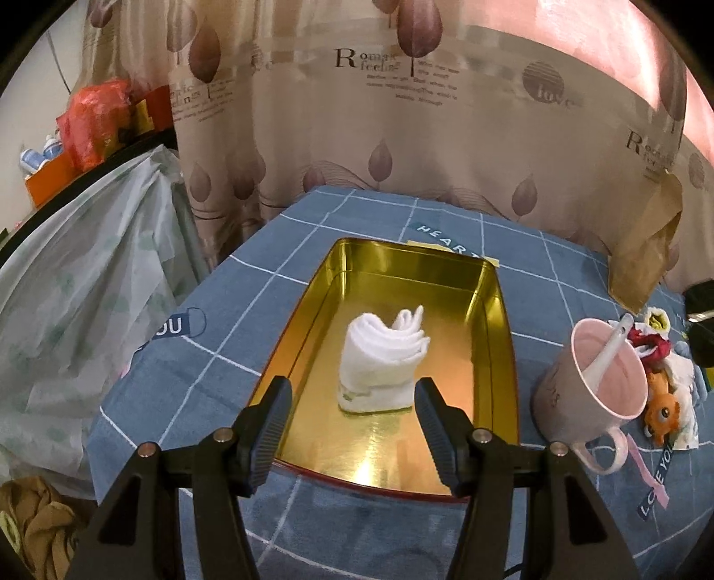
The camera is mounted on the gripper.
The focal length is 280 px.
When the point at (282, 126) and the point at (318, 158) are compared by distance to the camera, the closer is the point at (282, 126).
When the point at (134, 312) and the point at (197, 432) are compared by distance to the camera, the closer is the point at (197, 432).
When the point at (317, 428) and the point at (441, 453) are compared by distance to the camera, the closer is the point at (441, 453).
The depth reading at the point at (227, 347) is 25.0cm.
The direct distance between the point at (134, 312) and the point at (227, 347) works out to 47.3cm.
